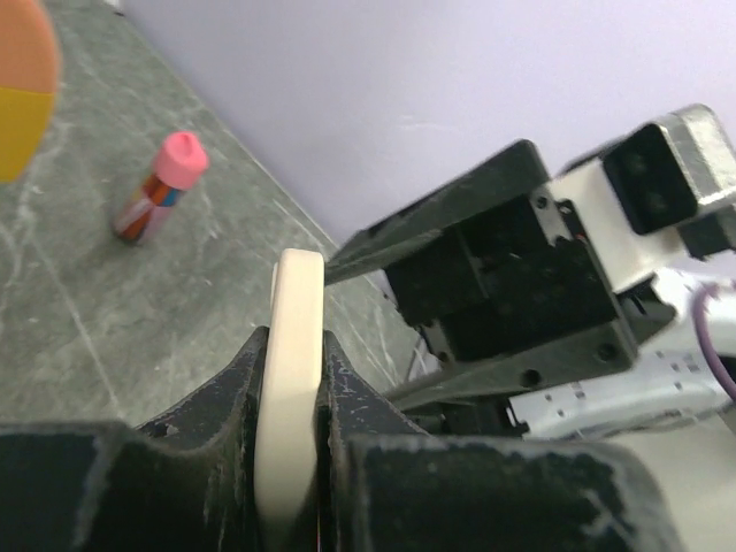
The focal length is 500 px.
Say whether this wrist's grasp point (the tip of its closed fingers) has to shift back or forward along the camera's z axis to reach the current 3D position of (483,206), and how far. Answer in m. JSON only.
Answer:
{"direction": "forward", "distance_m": 0.075}

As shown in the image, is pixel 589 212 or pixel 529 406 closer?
pixel 589 212

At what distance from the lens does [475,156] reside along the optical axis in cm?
71.8

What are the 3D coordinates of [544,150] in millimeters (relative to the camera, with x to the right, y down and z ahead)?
(235, -169, 692)

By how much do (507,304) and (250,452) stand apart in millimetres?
182

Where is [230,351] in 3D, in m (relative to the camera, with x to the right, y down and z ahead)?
(-0.142, 0.078, 0.501)

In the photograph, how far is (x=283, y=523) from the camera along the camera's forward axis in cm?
8.7

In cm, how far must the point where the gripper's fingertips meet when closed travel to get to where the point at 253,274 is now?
46.2

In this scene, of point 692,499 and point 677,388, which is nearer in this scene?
point 677,388

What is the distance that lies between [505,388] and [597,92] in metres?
0.559

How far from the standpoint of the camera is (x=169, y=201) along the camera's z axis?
1.477 feet

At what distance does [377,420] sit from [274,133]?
752mm

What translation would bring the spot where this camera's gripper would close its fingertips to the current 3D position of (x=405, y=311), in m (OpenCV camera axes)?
(0.040, 0.001, 0.123)

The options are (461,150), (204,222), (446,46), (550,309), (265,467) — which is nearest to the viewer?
(265,467)

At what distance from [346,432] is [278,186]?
27.80 inches

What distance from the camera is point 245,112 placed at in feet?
2.533

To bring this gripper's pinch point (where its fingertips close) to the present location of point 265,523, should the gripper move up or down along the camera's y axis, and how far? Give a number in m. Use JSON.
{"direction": "down", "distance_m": 0.026}

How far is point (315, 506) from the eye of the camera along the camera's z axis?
0.090m

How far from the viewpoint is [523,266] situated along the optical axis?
24.1 cm

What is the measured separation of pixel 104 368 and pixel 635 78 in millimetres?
673

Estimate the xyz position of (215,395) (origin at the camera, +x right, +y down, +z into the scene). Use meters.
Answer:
(-0.029, 0.022, 0.090)

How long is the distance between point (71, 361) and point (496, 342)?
12.81 inches

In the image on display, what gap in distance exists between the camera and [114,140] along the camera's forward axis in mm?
547

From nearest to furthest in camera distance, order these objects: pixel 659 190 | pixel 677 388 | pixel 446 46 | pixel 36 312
pixel 659 190 → pixel 36 312 → pixel 677 388 → pixel 446 46

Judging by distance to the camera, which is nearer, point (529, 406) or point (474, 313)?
point (474, 313)

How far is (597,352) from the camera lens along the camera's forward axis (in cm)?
21.8

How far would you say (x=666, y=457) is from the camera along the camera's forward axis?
3.555ft
